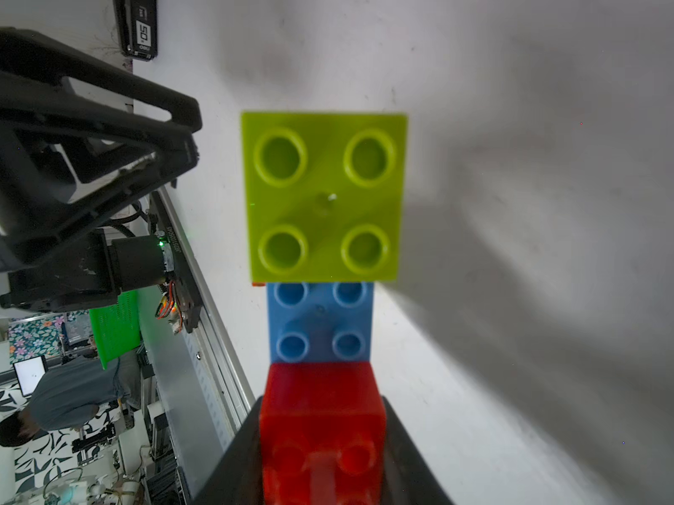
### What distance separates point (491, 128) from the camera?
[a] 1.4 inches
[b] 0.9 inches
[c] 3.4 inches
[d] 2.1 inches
[c]

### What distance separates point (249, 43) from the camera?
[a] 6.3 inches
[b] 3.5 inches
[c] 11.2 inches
[a]

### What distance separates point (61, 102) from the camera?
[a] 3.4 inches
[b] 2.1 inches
[a]

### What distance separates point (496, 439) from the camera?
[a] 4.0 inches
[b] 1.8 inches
[a]

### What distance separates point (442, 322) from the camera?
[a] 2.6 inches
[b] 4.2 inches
[b]

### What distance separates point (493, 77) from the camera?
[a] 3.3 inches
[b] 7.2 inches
[a]

